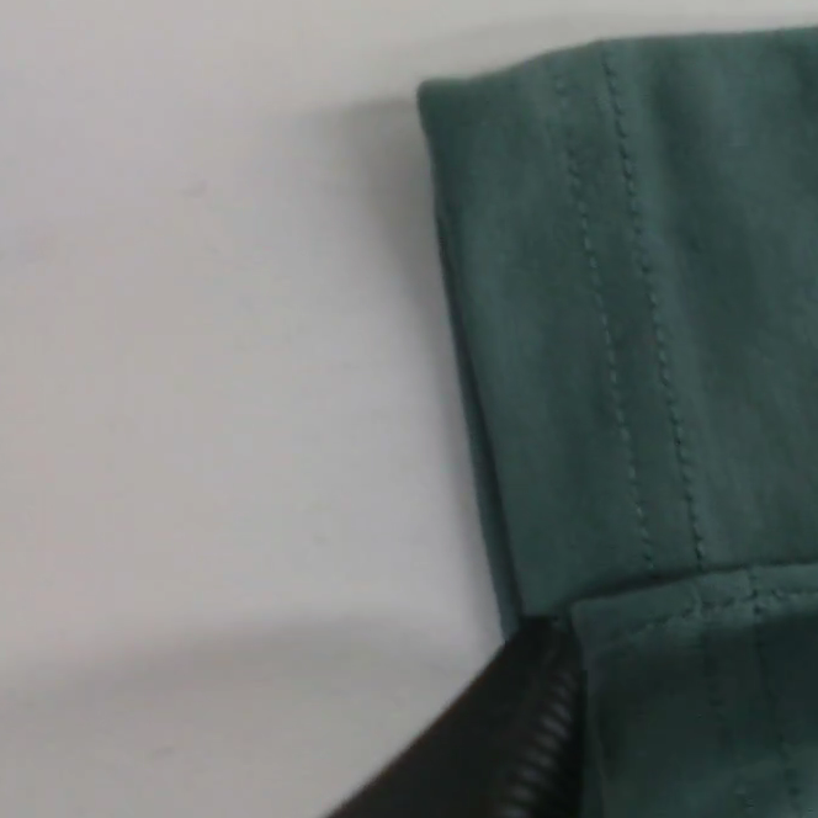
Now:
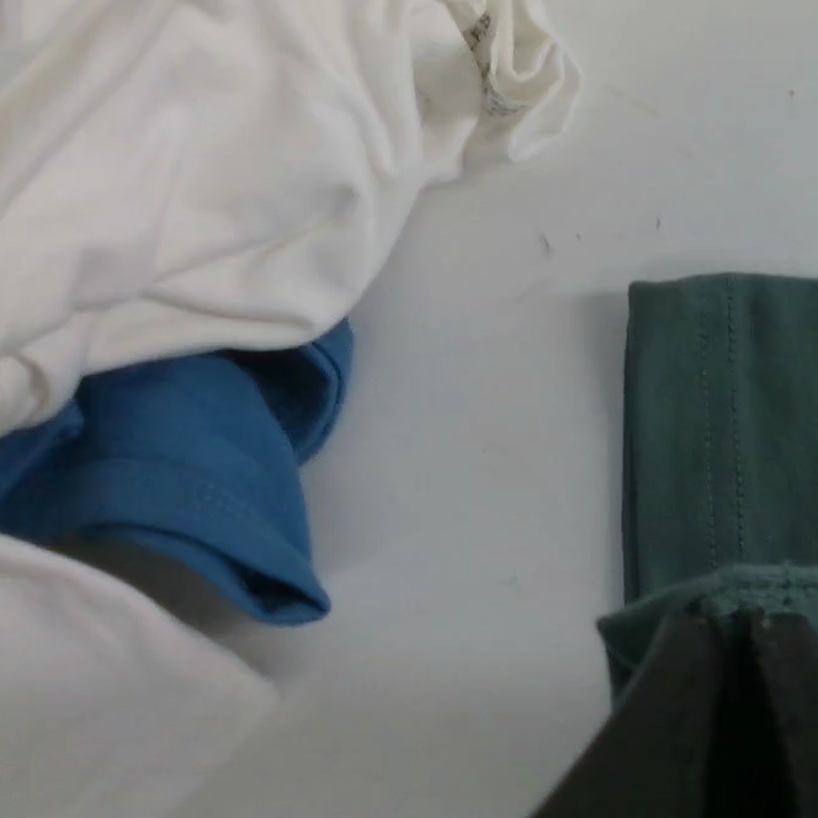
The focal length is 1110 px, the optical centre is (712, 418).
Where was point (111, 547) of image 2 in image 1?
out of view
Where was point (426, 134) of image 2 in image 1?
out of view
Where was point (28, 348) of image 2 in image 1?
out of view
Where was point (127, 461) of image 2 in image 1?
out of view
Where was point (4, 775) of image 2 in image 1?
out of view
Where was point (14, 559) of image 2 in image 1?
out of view
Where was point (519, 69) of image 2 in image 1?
out of view
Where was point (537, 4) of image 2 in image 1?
out of view
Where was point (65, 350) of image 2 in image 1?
out of view
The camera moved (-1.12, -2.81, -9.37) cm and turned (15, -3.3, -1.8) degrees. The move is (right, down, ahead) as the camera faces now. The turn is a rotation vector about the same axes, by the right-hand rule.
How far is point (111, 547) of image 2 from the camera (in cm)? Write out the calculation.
In image 1: out of view, so can't triangulate
Depth ≈ 21.7 cm
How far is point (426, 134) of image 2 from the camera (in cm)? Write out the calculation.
In image 1: out of view, so can't triangulate
Depth ≈ 24.6 cm
